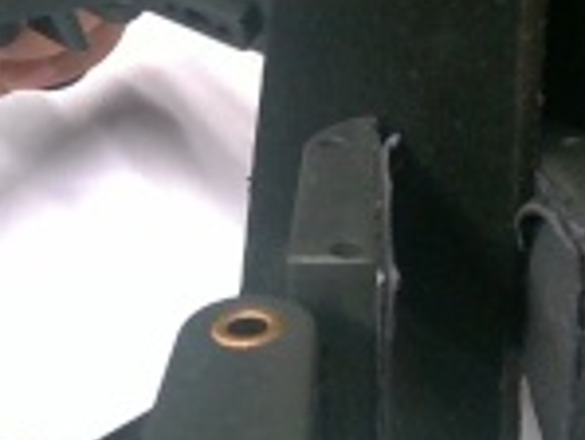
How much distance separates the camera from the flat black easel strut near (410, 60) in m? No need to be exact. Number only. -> 0.09
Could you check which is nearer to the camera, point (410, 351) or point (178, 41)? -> point (410, 351)
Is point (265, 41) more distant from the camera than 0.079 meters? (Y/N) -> Y
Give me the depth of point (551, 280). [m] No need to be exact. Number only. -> 0.08
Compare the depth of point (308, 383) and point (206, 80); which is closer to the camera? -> point (308, 383)
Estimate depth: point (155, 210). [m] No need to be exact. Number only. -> 0.24
